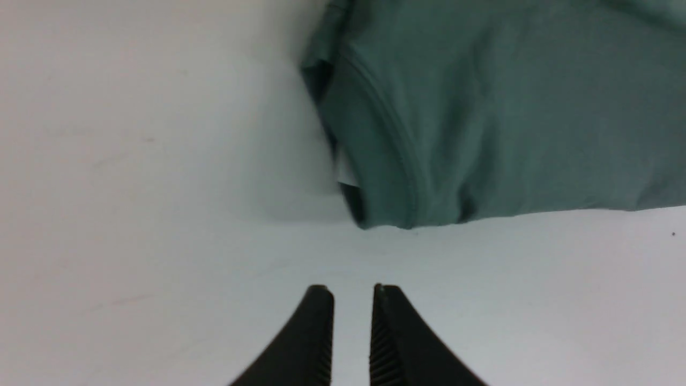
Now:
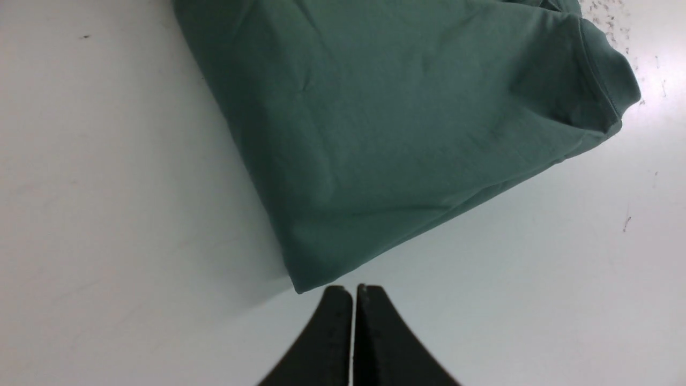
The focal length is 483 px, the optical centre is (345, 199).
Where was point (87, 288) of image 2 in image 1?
[120, 304]
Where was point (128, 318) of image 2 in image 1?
[168, 356]
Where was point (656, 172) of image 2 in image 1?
out of view
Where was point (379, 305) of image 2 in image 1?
on the gripper
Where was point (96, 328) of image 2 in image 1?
[120, 363]
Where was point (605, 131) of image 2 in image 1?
out of view
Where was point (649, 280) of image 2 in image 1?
out of view
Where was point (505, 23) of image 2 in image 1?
out of view
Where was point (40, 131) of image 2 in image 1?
[107, 45]
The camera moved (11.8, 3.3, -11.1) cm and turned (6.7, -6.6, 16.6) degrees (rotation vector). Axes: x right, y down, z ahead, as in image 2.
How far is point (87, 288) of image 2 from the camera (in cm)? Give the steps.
In image 1: (120, 304)
Lens distortion: small
Without the rotation = (120, 304) rotated by (-6.7, 6.6, -16.6) degrees = (223, 411)
Disparity in x = 223 − 87 = 136 px
Pixels from centre = 223 − 345 = -122 px
Depth = (focal length × move right − pixels from centre × move ahead) / disparity = (483 × 11.8 − (-122) × (-11.1)) / 136 = (5699.4 − 1354.2) / 136 = 4345.2 / 136 = 31.9 cm
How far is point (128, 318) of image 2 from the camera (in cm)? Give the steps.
In image 1: (168, 356)
Lens distortion: small
Without the rotation = (168, 356) rotated by (-6.7, 6.6, -16.6) degrees = (282, 453)
Disparity in x = 282 − 128 = 154 px
Pixels from centre = 282 − 345 = -63 px
Depth = (focal length × move right − pixels from centre × move ahead) / disparity = (483 × 11.8 − (-63) × (-11.1)) / 154 = (5699.4 − 699.3) / 154 = 5000.1 / 154 = 32.5 cm
